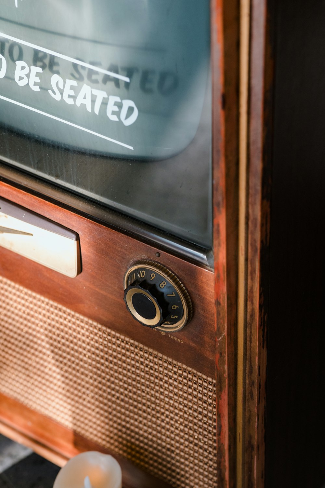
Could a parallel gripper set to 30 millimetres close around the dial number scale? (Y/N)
N

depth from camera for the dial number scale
650 millimetres

